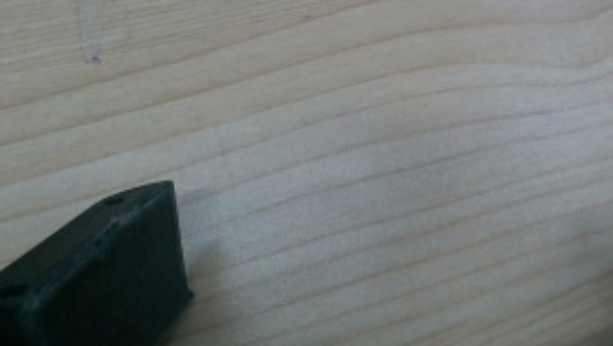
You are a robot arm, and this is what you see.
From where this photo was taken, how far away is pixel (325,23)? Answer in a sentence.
The camera is separated from pixel (325,23) by 133 mm.
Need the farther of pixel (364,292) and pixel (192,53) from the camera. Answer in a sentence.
Of the two, pixel (364,292) and pixel (192,53), the farther is pixel (192,53).
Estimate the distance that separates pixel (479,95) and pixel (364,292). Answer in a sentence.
The Euclidean distance from pixel (479,95) to pixel (364,292) measures 57 mm.
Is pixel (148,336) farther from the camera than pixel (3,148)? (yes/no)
No
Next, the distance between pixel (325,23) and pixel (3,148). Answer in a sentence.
From pixel (325,23) to pixel (3,148) it is 85 mm.
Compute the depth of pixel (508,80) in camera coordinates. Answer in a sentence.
The distance from the camera to pixel (508,80) comes out to 118 mm.
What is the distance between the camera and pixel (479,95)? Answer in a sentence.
Pixel (479,95) appears at a camera distance of 117 mm.
